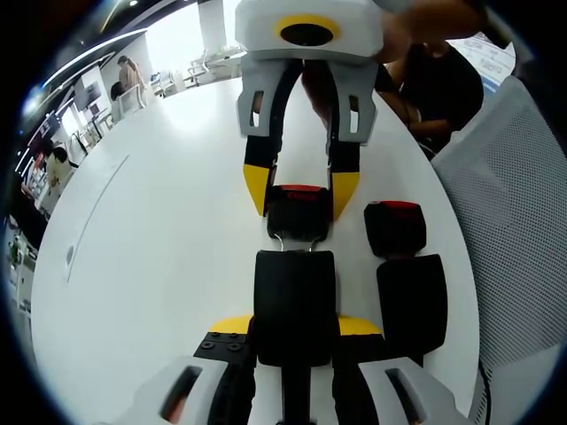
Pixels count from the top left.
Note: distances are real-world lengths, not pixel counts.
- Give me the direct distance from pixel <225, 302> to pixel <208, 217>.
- 0.08 m
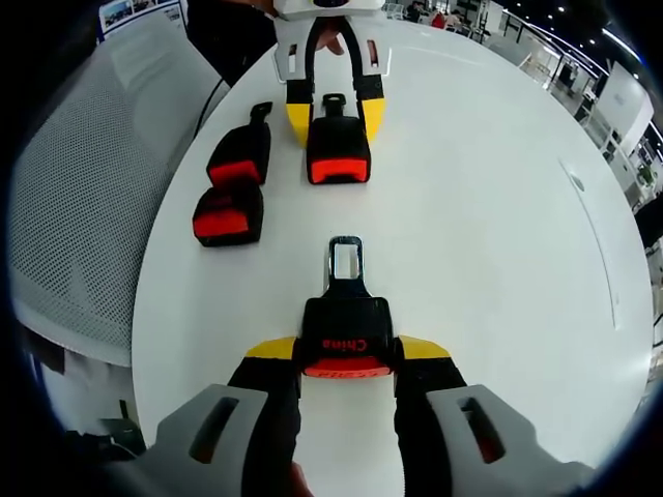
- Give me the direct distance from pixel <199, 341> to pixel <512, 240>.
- 0.27 m
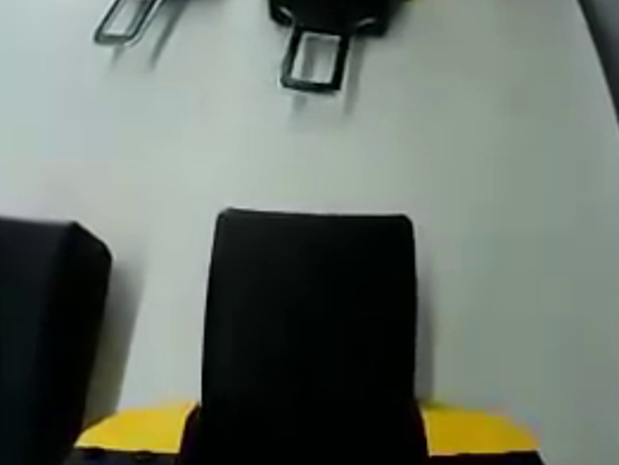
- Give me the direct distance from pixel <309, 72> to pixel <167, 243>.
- 0.08 m
